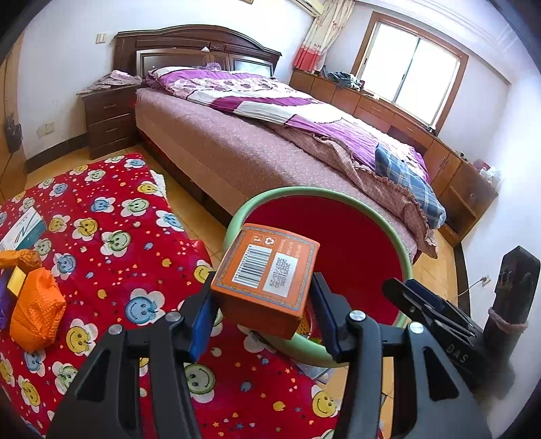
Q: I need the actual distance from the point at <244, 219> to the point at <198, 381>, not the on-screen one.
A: 167 mm.
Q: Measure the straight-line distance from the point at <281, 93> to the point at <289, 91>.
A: 335 mm.
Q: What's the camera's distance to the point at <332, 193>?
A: 305 mm.
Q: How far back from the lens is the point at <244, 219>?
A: 226 mm.
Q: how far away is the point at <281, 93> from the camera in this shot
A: 1566 mm.
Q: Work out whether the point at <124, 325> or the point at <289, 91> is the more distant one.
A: The point at <289, 91>.
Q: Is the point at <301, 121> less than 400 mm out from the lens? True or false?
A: False.
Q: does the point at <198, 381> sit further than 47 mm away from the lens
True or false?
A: True.
